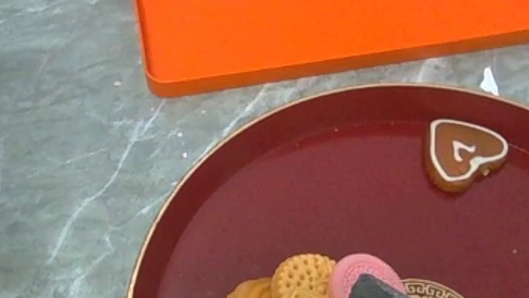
### How broad is the heart near (465, 147)? In cm, please. Answer in JSON.
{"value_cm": 4.4}

